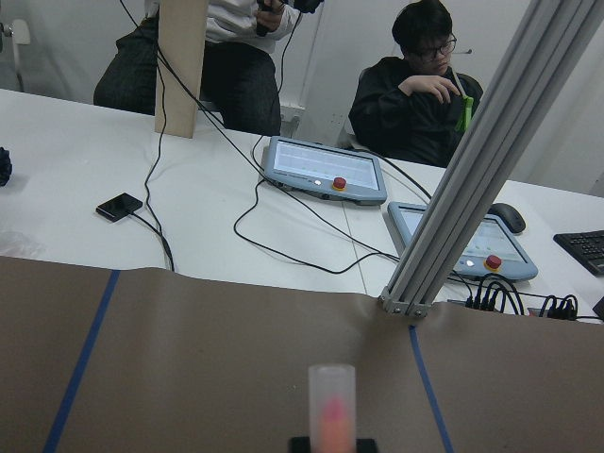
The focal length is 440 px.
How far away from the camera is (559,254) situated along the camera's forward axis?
3.556ft

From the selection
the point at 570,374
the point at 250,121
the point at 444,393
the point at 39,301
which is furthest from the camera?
the point at 250,121

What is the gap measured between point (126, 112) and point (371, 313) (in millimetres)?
876

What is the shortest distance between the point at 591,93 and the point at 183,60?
2.067 meters

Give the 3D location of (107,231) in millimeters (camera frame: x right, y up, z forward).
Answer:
(-345, -6, 776)

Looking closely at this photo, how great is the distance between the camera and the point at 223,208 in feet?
2.996

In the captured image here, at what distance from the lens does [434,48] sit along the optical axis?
1579mm

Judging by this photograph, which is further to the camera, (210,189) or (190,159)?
(190,159)

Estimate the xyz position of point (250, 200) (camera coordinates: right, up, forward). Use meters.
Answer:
(-0.113, 0.061, 0.958)

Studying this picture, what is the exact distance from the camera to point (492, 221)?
1.076m

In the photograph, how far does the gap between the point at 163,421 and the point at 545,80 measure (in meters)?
0.503

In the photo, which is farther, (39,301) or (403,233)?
(403,233)

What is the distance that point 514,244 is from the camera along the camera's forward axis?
1010 mm

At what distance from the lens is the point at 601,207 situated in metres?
1.386

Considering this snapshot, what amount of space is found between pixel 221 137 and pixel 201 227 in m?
0.392

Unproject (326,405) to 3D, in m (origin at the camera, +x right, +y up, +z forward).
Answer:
(0.008, -0.059, 0.145)

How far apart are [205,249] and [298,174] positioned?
1.100 feet

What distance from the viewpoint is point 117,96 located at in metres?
1.169

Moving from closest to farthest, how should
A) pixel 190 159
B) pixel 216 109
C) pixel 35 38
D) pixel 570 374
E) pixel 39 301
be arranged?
pixel 39 301 → pixel 570 374 → pixel 190 159 → pixel 216 109 → pixel 35 38

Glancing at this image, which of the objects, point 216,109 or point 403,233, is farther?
point 216,109

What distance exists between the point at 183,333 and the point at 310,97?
212.1cm

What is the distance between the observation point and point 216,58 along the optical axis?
4.353ft

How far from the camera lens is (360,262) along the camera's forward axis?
877mm
